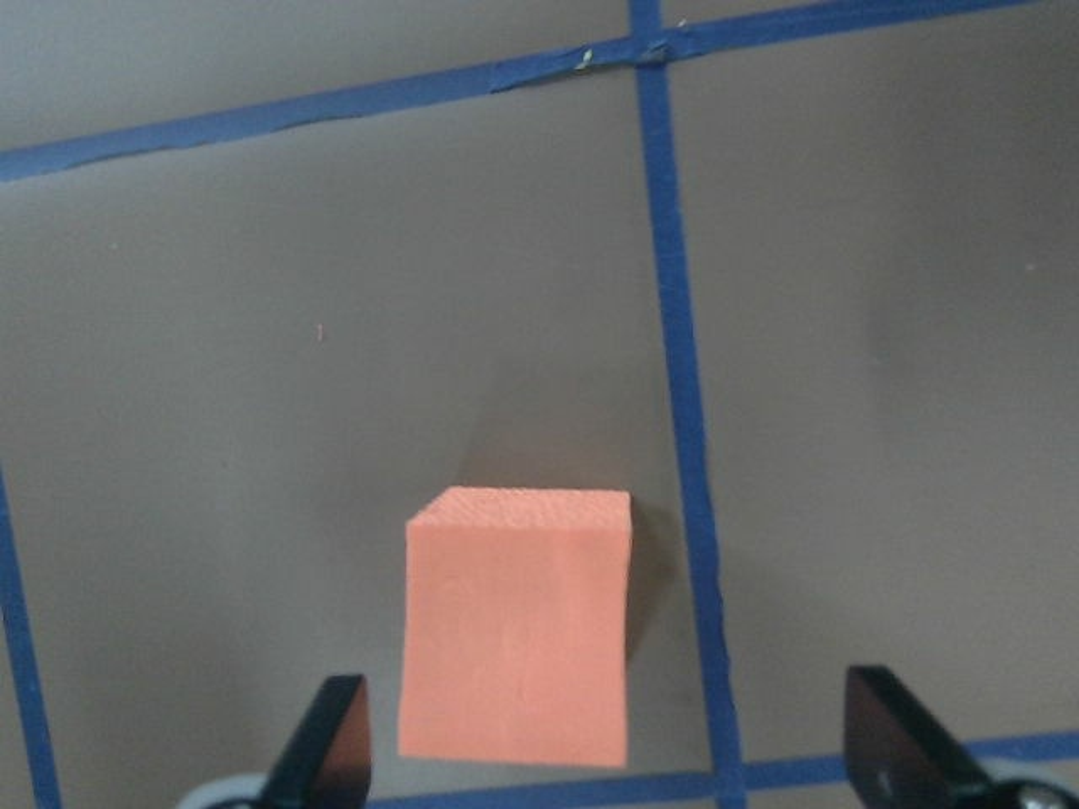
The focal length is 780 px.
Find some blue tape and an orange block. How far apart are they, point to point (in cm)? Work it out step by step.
Blue tape: pixel (12, 602), depth ~ 27.4 cm
Orange block: pixel (518, 572), depth ~ 19.7 cm
Offset across the image ~ 18.2 cm
Depth offset = 27.4 - 19.7 = 7.7 cm
Straight-line distance = sqrt(offset across the image**2 + depth offset**2) = sqrt(18.2**2 + 7.7**2) = 19.8 cm
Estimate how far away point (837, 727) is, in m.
0.25
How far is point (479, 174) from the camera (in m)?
0.25
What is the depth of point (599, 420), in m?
0.25
